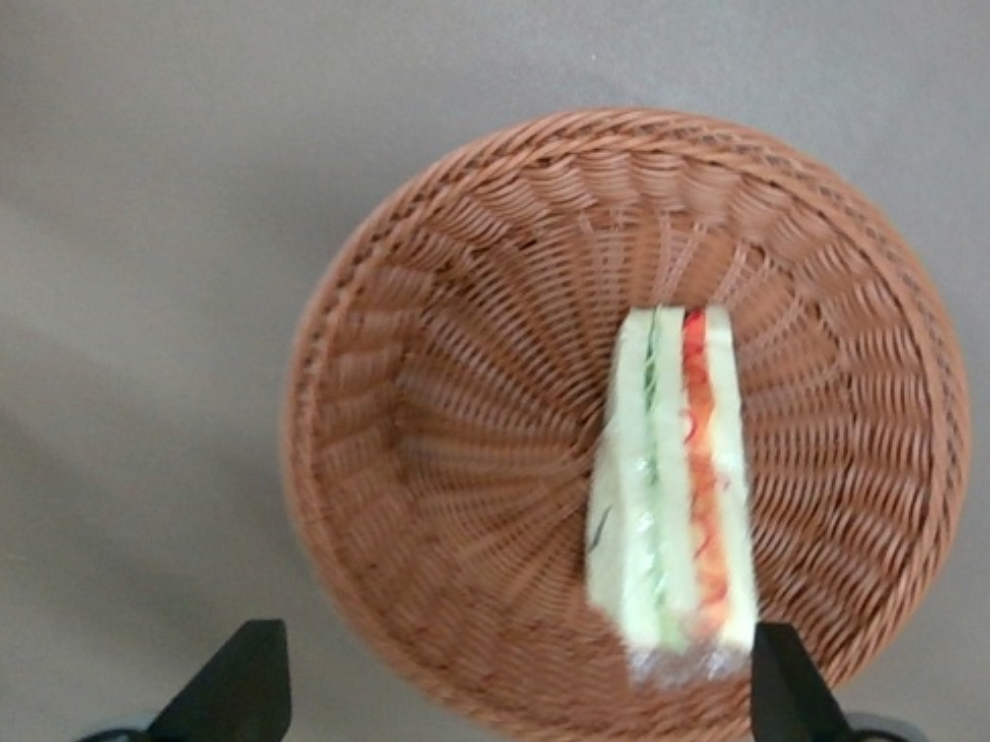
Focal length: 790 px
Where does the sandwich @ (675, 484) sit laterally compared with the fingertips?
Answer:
right by 4.7 centimeters
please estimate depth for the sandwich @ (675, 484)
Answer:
29.7 centimeters
